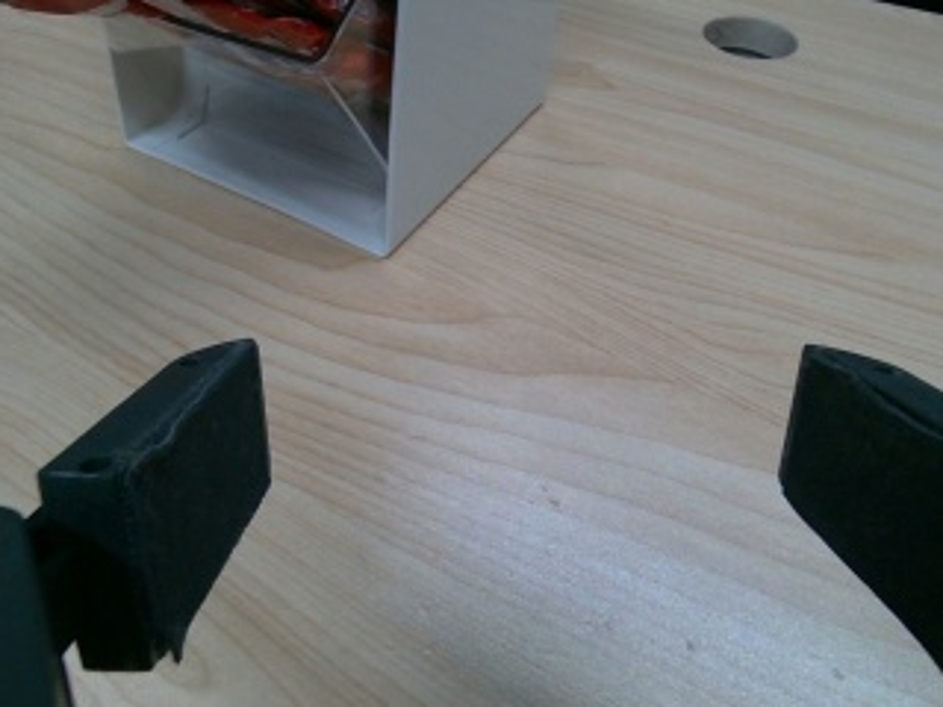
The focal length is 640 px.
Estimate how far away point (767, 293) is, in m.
0.222
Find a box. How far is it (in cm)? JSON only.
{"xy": [243, 113], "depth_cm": 28.2}
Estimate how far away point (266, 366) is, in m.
0.199
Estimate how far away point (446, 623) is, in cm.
15.1
